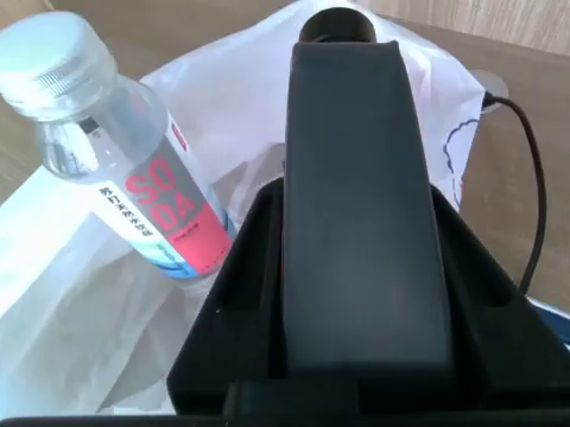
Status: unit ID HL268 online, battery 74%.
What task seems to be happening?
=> Possibly handling items on or near a plastic bag
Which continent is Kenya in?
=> Kenya is in Africa.
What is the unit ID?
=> The unit ID is HL268.
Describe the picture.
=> A black gripper reaches over a white plastic bag on a wooden surface, with a clear soda bottle on the left and a black cable on the right.
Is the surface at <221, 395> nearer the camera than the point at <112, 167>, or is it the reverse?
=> Comparing the surface at <221, 395> and the point at <112, 167>, the smaller distance from the camera belongs to the surface at <221, 395>.
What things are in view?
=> Black gripper, labelled bottle, white plastic bag, black cable, wooden surface
